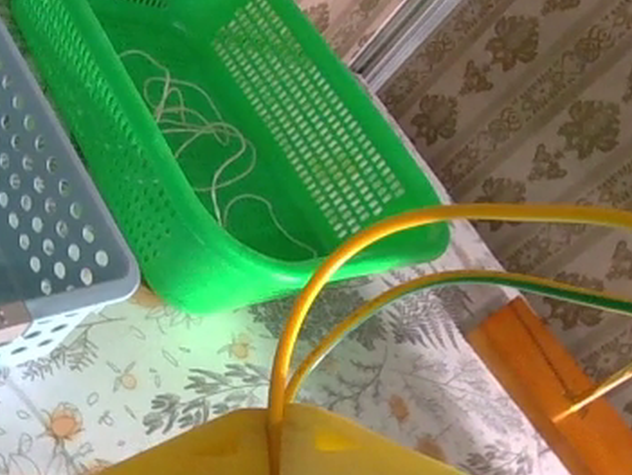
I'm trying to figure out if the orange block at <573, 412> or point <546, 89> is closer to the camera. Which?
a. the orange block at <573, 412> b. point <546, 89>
a
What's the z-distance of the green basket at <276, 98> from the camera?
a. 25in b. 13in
a
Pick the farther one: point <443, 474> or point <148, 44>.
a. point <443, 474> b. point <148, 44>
b
